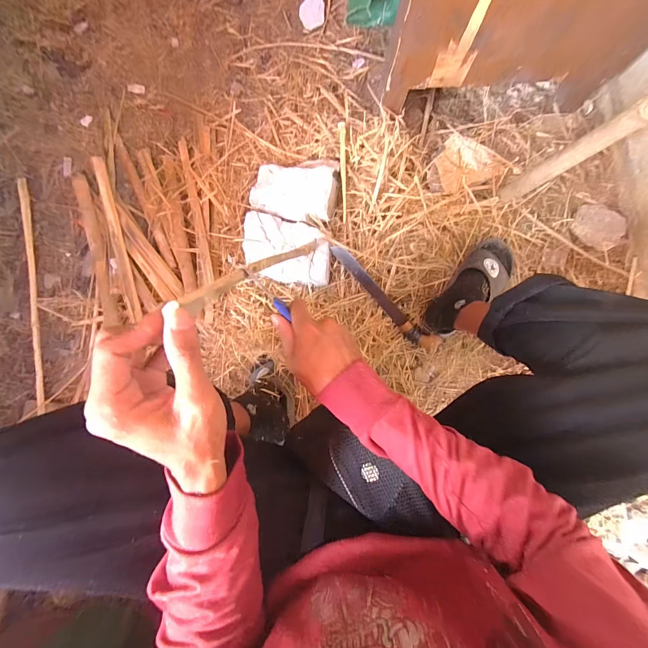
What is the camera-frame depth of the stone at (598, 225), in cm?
72.3
